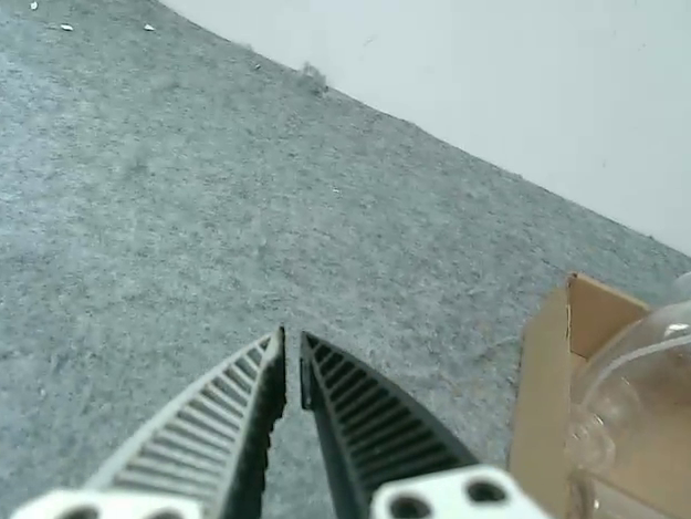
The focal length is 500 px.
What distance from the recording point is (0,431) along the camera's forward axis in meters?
0.182

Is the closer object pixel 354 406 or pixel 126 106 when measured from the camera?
pixel 354 406

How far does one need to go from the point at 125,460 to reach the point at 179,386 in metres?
0.129

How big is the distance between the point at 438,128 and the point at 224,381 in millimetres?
397

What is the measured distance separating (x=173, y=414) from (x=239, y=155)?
24.1 cm

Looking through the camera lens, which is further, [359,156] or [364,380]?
[359,156]

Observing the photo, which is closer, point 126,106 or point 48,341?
point 48,341

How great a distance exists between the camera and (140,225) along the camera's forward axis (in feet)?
0.855

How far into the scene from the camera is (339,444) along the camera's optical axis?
0.099 meters

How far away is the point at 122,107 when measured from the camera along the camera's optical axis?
31.7cm

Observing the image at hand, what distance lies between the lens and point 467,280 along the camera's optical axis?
30.7cm

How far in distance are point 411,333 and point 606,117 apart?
0.267 m

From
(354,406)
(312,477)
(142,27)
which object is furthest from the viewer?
(142,27)

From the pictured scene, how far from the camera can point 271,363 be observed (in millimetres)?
120

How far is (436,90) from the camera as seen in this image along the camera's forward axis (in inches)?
17.23

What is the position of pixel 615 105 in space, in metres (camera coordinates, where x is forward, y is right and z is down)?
(0.394, 0.212, -0.121)

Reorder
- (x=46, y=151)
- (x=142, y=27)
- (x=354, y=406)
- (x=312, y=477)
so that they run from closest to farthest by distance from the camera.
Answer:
(x=354, y=406), (x=312, y=477), (x=46, y=151), (x=142, y=27)

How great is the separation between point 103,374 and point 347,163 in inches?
8.07

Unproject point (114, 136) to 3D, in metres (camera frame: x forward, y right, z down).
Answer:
(0.298, -0.137, -0.073)

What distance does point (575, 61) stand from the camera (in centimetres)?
38.8

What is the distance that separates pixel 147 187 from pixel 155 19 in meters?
0.191

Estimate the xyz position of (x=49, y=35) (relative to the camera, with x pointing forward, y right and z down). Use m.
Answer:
(0.345, -0.205, -0.154)

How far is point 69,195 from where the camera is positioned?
26.1cm
